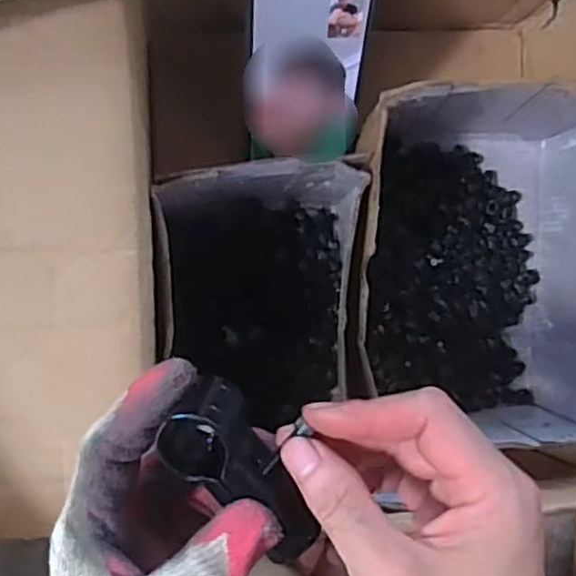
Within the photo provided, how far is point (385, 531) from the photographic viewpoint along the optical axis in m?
0.249

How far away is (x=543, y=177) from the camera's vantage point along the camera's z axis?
51.1cm

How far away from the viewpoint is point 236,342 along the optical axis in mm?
483

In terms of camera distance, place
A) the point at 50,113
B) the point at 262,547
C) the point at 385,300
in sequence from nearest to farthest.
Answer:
the point at 262,547 → the point at 50,113 → the point at 385,300

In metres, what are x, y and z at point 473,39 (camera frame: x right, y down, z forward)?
(0.132, -0.177, 0.527)

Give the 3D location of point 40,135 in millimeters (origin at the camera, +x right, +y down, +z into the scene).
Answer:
(-122, -75, 344)

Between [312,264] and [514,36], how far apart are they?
8.70 inches

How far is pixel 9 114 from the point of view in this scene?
342 millimetres

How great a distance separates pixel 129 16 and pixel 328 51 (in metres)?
0.125

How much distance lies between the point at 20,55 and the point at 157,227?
10.9 centimetres

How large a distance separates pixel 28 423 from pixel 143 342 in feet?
0.231

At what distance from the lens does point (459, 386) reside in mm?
493

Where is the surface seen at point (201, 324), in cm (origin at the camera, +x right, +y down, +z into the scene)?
(-6.1, 2.6, 48.3)

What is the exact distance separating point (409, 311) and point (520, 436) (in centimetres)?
10.7

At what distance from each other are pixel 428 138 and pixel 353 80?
9.3cm

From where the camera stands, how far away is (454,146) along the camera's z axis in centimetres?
50.7

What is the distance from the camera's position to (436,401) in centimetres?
25.7

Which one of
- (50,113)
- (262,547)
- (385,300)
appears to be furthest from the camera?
(385,300)

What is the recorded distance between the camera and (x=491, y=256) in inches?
19.68

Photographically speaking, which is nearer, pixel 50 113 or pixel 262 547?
pixel 262 547

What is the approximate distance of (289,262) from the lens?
483 millimetres
